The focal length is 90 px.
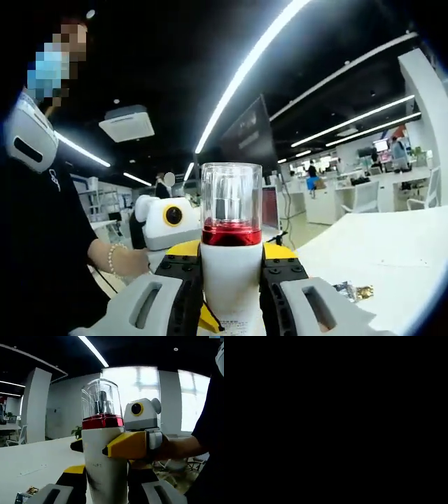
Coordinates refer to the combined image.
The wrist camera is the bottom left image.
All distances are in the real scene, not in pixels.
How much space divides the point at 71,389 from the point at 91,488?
3.412m

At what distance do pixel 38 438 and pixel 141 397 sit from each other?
3.361 m

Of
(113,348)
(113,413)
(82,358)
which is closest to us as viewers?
(113,413)

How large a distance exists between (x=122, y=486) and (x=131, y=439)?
58 millimetres

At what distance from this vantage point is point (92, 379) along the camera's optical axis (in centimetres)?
276.9

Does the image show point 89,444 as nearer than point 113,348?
Yes

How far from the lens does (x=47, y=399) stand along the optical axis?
3.284m

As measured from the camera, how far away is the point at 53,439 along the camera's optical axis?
310.0cm

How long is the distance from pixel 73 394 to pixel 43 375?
51.20 inches

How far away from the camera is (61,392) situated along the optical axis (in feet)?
10.162

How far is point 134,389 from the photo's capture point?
94.96 inches

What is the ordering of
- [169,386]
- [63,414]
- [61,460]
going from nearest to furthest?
[61,460] < [169,386] < [63,414]

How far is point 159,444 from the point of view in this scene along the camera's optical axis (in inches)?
4.51

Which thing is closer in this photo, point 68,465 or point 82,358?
point 68,465

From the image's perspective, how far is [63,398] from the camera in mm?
3040

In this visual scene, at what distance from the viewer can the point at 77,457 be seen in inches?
29.79

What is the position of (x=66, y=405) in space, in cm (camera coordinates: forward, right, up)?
(297.8, -158.9, 50.5)

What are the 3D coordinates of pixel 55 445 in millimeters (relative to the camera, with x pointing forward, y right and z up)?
(977, -703, -321)

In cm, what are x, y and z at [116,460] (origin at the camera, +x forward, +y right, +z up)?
(8.2, 0.4, -3.8)

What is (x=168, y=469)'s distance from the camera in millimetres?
1183

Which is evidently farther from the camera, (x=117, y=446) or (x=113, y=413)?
(x=113, y=413)

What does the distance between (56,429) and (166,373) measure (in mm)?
4170

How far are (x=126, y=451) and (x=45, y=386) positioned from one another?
3.369m
